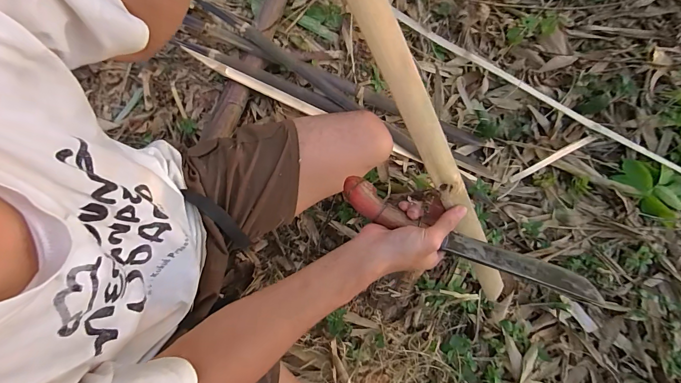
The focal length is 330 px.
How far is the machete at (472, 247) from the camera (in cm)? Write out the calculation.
Edge pixels: (344, 189), (603, 304)
Actual size ≈ 35.4 cm
Apparent size = sqrt((603 - 344)^2 + (304 - 189)^2) = 283 px
Distance = focal length * actual size / apparent size = 330 * 35.4 / 283 = 41.3 cm
